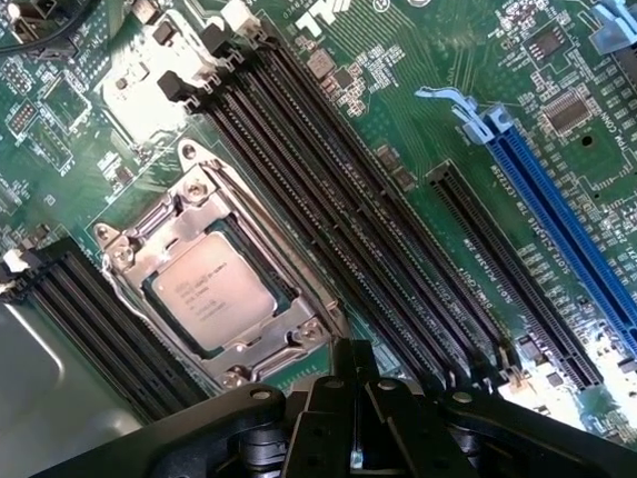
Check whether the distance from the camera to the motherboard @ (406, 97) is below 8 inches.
yes
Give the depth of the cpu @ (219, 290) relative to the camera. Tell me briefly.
Maybe 6.8 inches.
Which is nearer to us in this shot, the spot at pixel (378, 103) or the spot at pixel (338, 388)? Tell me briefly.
Looks like the spot at pixel (338, 388).
